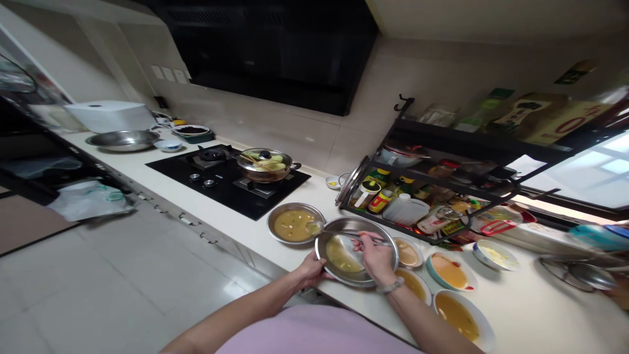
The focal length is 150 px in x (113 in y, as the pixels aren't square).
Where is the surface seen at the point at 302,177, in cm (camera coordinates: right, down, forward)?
(-6.0, -0.1, 89.0)

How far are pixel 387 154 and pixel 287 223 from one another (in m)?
0.50

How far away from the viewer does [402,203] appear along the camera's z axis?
589mm

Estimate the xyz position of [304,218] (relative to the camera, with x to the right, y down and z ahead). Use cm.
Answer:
(-3.3, 21.9, 61.6)

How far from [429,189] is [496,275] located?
1.529ft

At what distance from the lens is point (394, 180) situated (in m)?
0.71

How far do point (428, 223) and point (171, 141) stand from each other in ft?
4.94

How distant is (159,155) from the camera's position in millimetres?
874

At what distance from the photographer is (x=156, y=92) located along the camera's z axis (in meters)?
1.07

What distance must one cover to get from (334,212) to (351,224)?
0.18m

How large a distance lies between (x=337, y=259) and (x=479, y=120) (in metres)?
0.70

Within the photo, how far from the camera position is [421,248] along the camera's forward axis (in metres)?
0.59

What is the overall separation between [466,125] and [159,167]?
1.36 metres

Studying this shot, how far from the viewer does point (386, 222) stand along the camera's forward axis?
2.192 feet

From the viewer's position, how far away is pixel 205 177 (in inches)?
30.63

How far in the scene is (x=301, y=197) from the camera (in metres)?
0.75

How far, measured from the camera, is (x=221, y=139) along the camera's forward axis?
3.862 ft

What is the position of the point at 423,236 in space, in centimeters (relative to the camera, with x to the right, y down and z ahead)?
(45.6, 32.2, 62.0)
